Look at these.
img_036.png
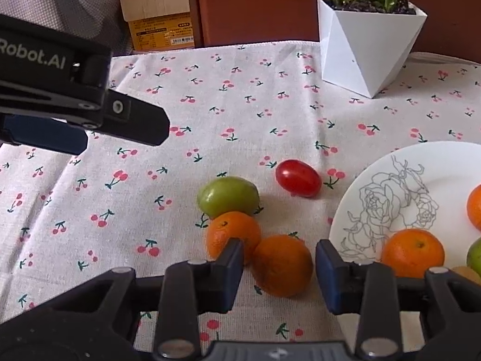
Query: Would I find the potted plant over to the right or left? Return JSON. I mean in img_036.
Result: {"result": "right"}
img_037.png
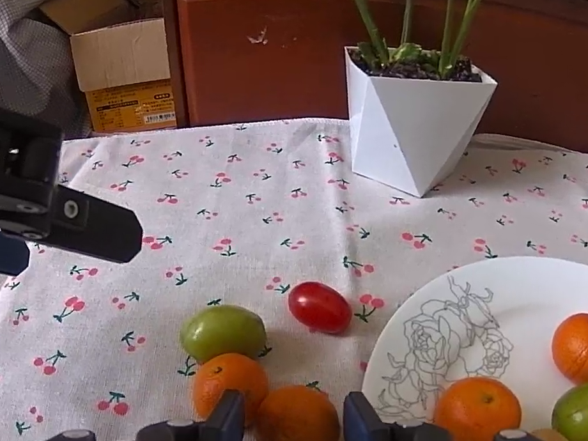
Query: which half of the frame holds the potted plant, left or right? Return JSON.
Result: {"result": "right"}
